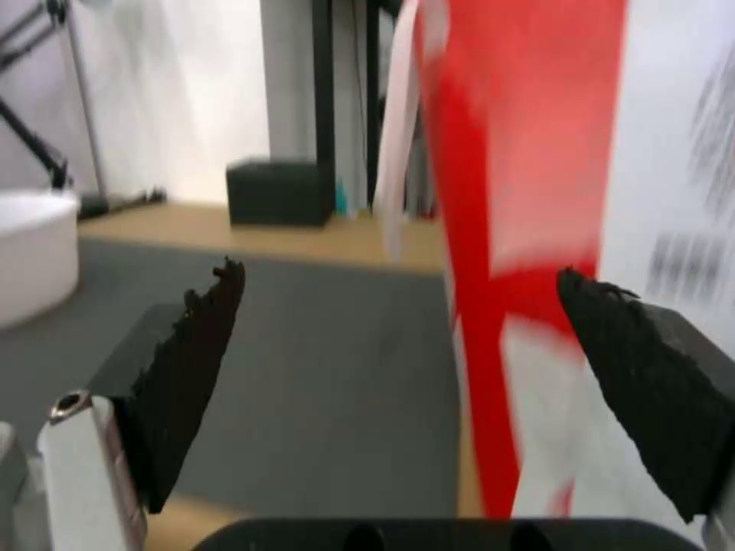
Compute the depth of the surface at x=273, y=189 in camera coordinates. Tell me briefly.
Maybe 30.0 inches.
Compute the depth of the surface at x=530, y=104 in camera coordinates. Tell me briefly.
Maybe 6.1 inches.
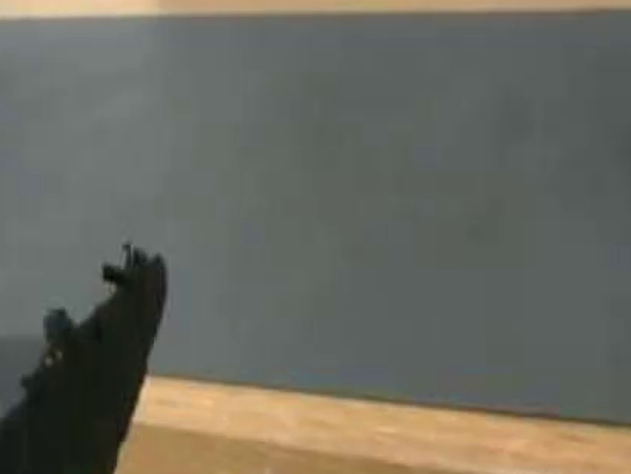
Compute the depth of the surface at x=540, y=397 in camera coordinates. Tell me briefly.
Maybe 9.1 inches.
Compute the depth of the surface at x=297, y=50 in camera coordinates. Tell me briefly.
Maybe 21.8 inches.
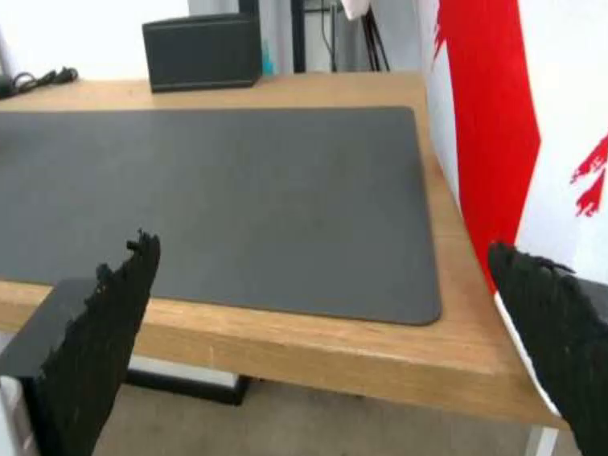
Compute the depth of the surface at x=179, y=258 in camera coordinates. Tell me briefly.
Maybe 11.5 inches.
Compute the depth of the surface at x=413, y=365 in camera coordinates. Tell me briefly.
Maybe 8.3 inches.
